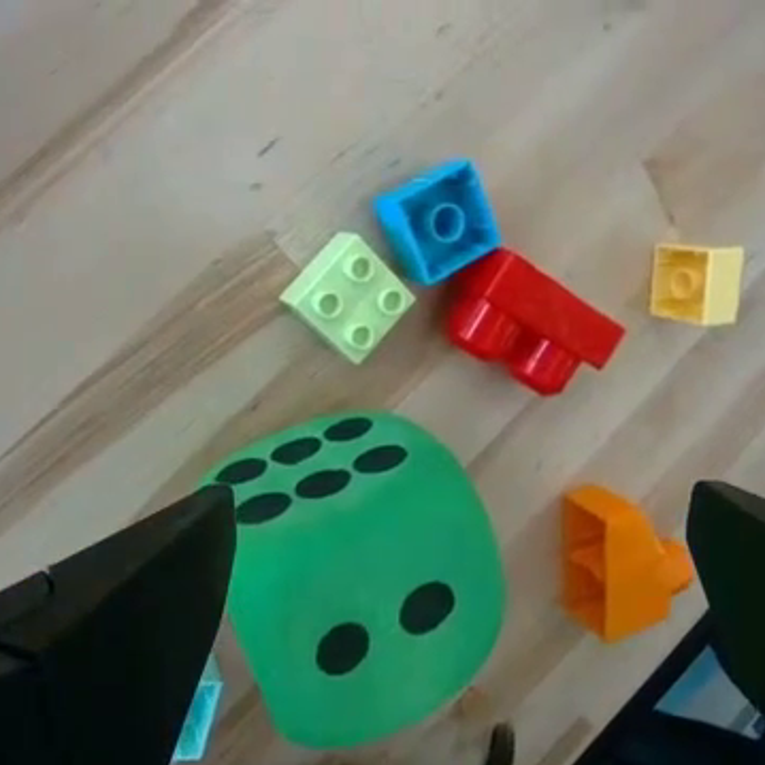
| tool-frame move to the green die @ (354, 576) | Left: 2.4 centimetres, down: 5.8 centimetres, forward: 6.4 centimetres. |
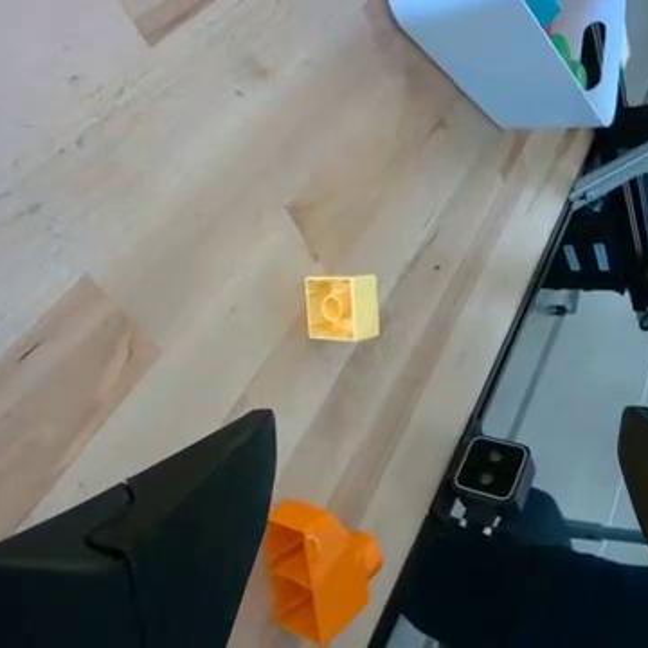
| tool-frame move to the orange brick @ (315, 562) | Left: 5.0 centimetres, down: 13.9 centimetres, forward: 12.1 centimetres. |
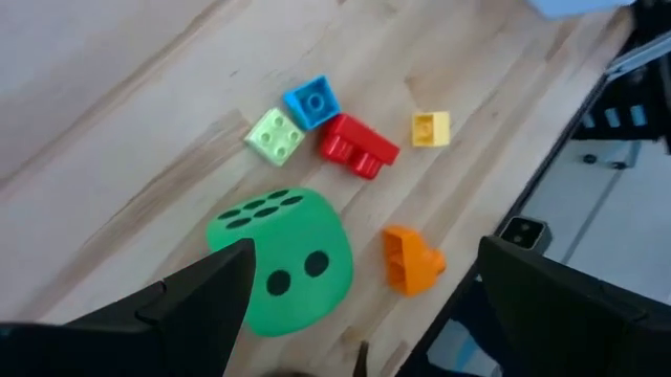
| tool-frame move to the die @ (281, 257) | Left: 4.5 centimetres, down: 5.3 centimetres, forward: 8.4 centimetres. |
